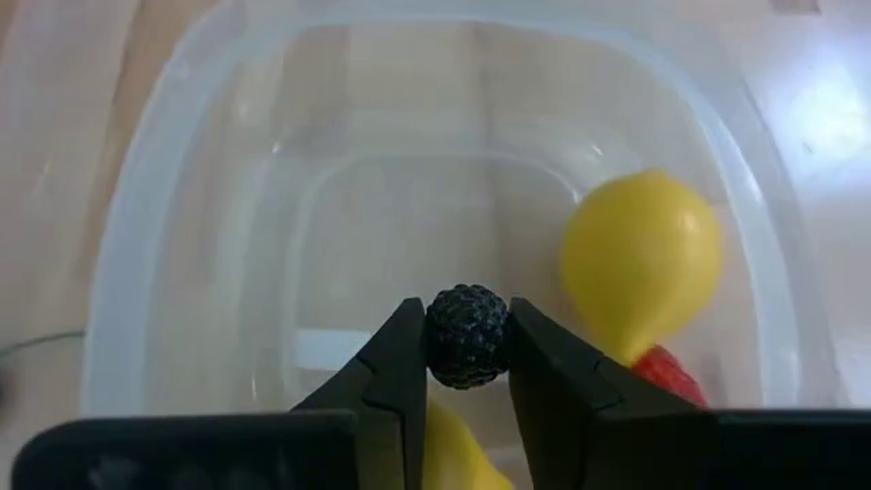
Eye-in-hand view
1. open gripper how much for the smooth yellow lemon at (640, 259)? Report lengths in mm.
Just about 50 mm.
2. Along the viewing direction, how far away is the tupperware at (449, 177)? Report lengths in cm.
It's about 16.9 cm away.
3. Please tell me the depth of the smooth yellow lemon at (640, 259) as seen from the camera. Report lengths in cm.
Maybe 12.3 cm.
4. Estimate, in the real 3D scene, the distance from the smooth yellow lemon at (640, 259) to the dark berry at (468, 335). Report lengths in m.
I get 0.058 m.
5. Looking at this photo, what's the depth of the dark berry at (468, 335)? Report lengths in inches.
Roughly 3.9 in.
